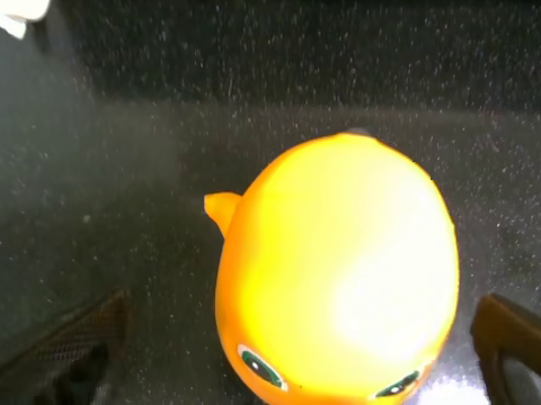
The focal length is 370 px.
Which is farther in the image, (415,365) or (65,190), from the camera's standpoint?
(65,190)

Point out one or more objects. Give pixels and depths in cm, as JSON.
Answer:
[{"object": "orange toy", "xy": [343, 259], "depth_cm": 7.3}]

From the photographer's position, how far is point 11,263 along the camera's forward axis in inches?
8.72

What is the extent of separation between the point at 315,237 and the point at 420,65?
21.9 centimetres

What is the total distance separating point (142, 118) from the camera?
24.9 centimetres

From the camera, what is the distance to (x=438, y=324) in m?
0.07

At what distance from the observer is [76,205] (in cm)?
23.1

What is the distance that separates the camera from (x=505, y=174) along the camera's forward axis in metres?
0.22

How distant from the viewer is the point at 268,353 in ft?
0.24

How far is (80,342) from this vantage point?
72 mm

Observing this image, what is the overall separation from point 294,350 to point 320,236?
2.3 cm

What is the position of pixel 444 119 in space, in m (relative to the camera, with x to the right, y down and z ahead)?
(0.112, -0.053, 0.232)

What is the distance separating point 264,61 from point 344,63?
56 millimetres

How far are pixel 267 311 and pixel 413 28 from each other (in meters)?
0.26

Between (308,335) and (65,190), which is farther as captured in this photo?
(65,190)

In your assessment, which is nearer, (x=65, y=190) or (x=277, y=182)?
(x=277, y=182)

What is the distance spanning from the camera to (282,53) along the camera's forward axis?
25.7cm

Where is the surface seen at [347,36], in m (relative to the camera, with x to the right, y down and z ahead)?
(0.055, -0.118, 0.258)
